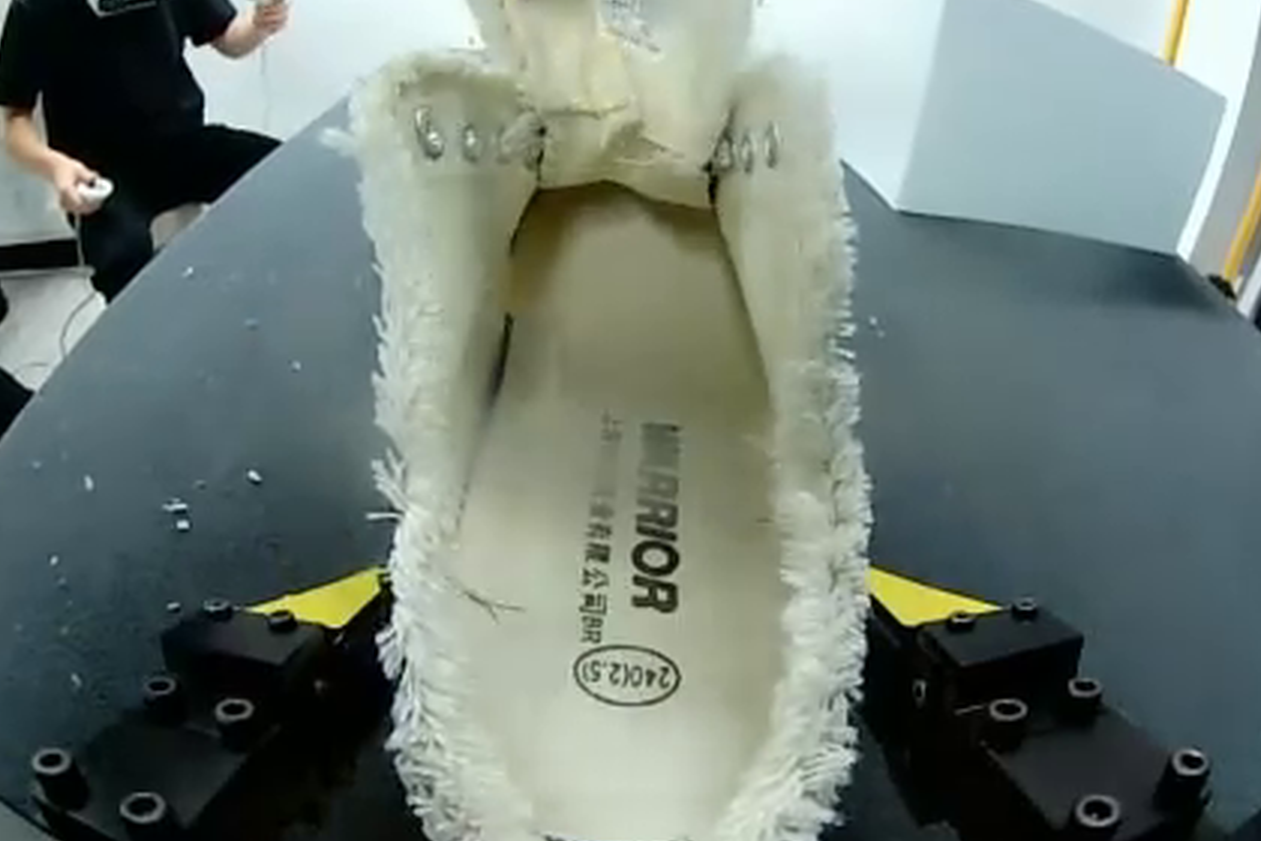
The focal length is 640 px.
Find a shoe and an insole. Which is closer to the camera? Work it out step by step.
Shoe: at (607, 223), depth ≈ 18.3 cm
Insole: at (613, 539), depth ≈ 11.8 cm
Depths: 11.8 < 18.3
Answer: insole
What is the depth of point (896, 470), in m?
0.171
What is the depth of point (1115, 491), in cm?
16.4
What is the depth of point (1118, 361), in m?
0.228
